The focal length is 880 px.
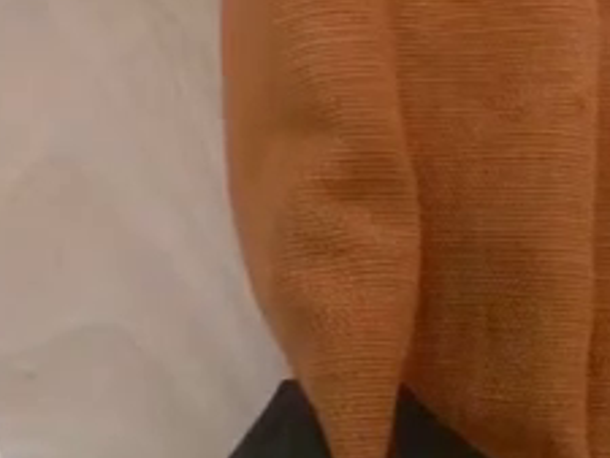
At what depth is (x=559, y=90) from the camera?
10.8 centimetres

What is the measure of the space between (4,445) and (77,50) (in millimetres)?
60

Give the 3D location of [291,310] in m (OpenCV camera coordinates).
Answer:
(-0.002, 0.009, 0.097)

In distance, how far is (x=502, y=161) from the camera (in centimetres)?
10.7

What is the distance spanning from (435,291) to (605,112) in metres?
0.03

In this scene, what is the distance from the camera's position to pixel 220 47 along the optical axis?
4.67 inches

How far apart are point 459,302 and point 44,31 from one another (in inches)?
3.05

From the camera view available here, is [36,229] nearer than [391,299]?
No

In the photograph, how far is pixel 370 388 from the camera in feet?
0.30

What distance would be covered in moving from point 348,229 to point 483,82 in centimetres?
2.7

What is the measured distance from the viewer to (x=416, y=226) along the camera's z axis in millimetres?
100

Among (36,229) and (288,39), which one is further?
(36,229)

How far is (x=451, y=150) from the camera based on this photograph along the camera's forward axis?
10.8cm

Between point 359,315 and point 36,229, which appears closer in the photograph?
point 359,315

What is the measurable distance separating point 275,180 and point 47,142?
0.05 meters

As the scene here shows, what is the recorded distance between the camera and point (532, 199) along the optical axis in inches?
4.16

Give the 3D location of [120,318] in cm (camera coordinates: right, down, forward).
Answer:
(-2.7, 1.3, 12.6)

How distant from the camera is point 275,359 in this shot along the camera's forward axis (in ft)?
0.39

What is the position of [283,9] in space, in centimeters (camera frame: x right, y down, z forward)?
(-0.3, -2.5, 10.1)

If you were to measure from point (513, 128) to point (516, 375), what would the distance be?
2.9cm

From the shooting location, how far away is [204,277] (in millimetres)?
123
